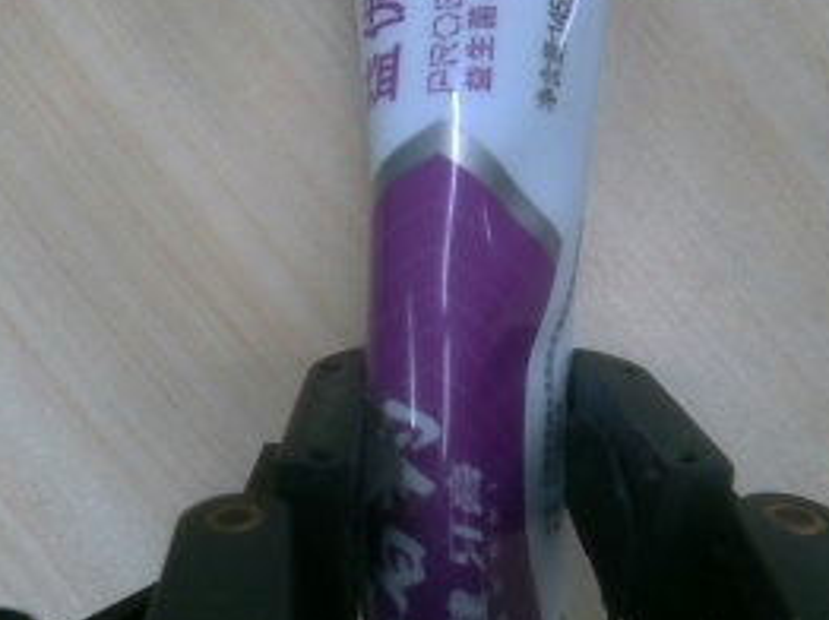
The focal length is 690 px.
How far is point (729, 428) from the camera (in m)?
0.117
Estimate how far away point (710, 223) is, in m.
0.116
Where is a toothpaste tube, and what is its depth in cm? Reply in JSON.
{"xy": [479, 45], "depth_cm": 7.8}
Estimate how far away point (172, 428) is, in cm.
11.6
